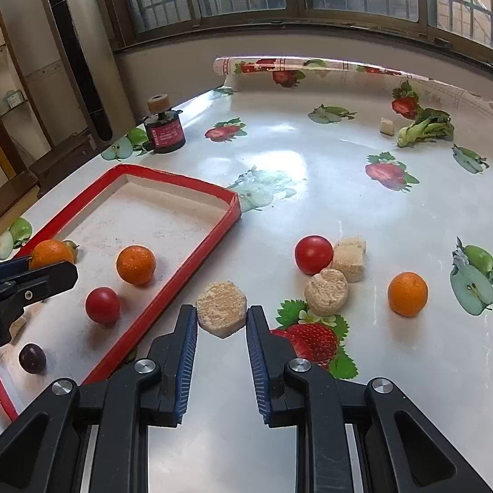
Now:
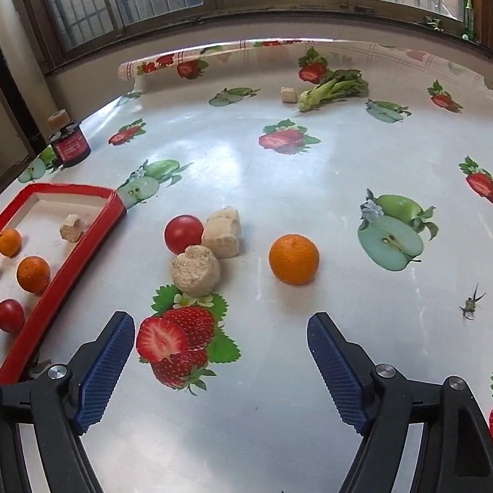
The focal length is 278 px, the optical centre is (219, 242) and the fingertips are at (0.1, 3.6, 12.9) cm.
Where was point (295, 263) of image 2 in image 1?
[414, 298]
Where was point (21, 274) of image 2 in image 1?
[124, 264]
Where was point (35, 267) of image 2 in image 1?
[143, 258]
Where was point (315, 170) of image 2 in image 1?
[416, 210]
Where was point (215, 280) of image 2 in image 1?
[342, 303]
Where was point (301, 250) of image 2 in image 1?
[419, 288]
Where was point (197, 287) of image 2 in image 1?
[333, 308]
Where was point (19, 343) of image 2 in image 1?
[120, 343]
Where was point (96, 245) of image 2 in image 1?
[212, 247]
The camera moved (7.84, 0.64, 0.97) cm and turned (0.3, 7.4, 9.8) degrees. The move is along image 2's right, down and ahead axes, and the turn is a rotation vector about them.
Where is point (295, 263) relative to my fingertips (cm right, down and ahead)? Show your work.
In image 1: (414, 298)
Lens distortion: too large to triangulate
Depth by eye ≈ 17.7 cm
Right of the camera ≈ 5.0 cm
Down from the camera ≈ 1.4 cm
From the fingertips = (right, down, depth) - fingertips = (5.0, 1.4, 17.7) - (0.1, 3.6, 12.9) = (4.9, -2.2, 4.8) cm
Between the fingers? no
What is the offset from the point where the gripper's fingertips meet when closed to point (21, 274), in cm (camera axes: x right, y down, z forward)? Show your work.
In image 1: (124, 264)
Lens distortion: too large to triangulate
Depth by eye ≈ 21.1 cm
Right of the camera ≈ -18.6 cm
Down from the camera ≈ 3.1 cm
From the fingertips = (right, down, depth) - fingertips = (-18.6, 3.1, 21.1) - (0.1, 3.6, 12.9) = (-18.7, -0.5, 8.2) cm
Between the fingers? no
